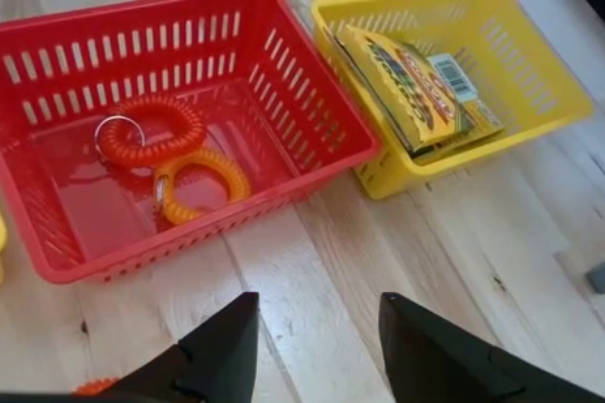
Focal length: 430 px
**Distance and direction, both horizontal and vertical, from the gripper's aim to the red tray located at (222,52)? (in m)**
To center the red tray on the tool axis, the gripper moves 0.043 m left and 0.069 m up.

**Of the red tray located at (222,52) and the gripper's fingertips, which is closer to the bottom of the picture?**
The gripper's fingertips are closer to the bottom edge than the red tray located at (222,52).

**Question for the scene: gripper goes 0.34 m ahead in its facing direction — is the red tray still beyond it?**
no

